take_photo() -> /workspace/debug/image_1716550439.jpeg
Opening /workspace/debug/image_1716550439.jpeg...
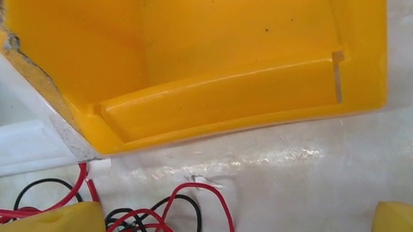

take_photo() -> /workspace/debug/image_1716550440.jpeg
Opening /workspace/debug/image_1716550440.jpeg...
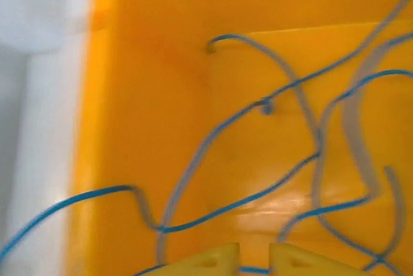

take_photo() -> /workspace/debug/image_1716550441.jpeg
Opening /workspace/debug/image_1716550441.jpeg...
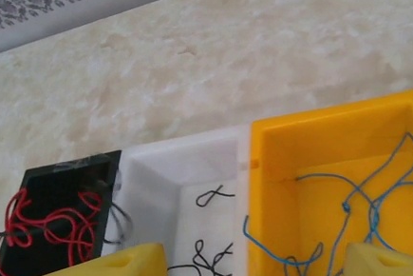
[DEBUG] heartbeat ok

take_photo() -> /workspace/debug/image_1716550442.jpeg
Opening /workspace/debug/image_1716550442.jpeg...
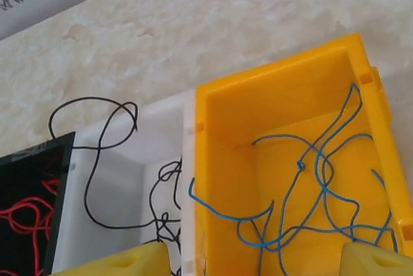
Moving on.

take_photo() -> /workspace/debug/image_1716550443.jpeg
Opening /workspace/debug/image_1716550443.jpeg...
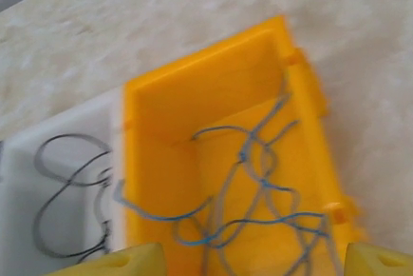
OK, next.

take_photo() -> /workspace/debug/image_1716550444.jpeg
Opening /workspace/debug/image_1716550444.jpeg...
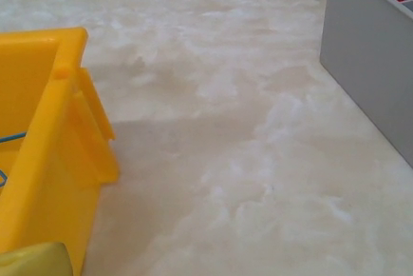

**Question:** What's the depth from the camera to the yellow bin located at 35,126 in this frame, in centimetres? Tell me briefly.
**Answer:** 13.4 centimetres or so.

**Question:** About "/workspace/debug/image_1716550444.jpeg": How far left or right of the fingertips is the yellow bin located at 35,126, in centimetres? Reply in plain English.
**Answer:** 7.9 centimetres to the left to line up with the yellow bin located at 35,126.

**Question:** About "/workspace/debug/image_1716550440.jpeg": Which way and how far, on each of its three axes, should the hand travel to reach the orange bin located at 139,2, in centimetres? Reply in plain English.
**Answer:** Looks like 3.9 centimetres to the left, 5.3 centimetres up and 6.3 centimetres forward.

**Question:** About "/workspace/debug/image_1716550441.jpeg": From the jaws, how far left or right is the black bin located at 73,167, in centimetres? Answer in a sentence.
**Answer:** I'd say 16.2 centimetres to the left.

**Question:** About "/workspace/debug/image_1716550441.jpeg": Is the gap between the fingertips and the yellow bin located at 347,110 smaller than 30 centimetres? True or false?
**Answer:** true

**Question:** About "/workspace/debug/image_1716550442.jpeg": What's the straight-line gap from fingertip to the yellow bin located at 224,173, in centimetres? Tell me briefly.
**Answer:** 16.7 centimetres in a straight line.

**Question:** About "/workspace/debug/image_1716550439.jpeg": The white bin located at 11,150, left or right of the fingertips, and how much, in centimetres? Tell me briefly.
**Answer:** Approximately 10.8 centimetres to the left.

